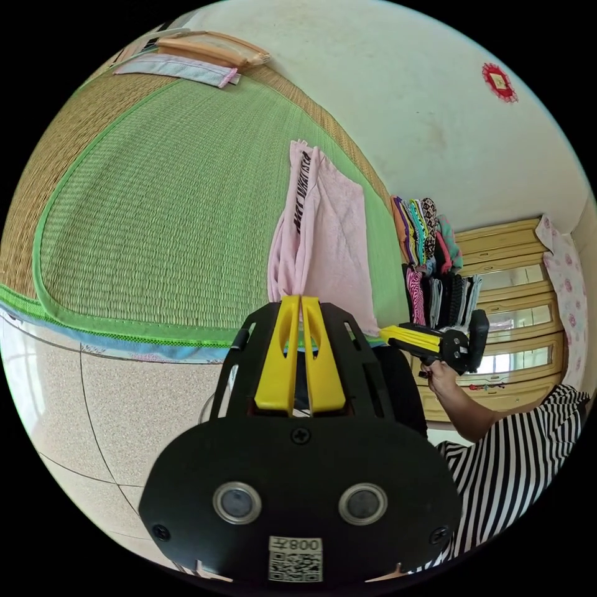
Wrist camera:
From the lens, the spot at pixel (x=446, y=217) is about 42.2 in away.
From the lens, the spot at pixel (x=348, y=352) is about 3.2 in away.
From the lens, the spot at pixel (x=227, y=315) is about 7.1 in away.
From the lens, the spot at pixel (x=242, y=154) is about 8.4 in away.
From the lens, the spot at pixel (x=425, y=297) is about 42.6 in away.
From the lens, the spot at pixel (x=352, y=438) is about 1.8 in away.
